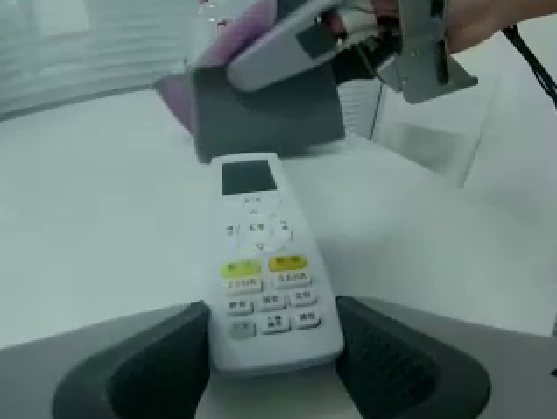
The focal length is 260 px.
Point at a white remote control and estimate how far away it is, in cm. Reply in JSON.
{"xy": [274, 318], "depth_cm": 8.6}
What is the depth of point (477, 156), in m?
0.606
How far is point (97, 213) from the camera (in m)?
0.164
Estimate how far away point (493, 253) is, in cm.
14.3
